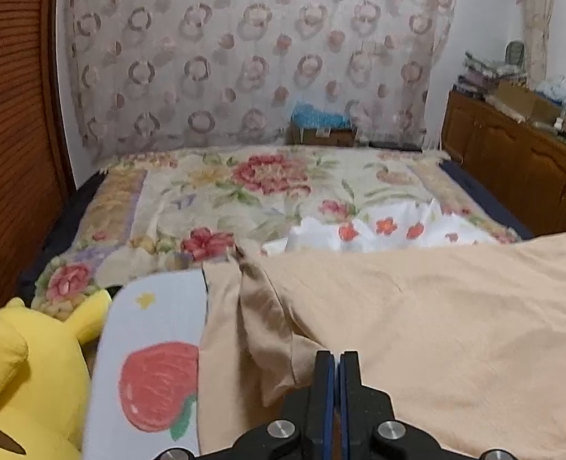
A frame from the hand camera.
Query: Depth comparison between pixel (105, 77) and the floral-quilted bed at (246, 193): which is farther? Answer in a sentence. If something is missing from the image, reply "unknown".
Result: When pixel (105, 77) and the floral-quilted bed at (246, 193) are compared by camera distance, the farther is pixel (105, 77).
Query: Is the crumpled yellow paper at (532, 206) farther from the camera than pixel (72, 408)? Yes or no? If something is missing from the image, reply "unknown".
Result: unknown
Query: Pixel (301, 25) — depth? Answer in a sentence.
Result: Pixel (301, 25) appears at a camera distance of 5.3 feet.
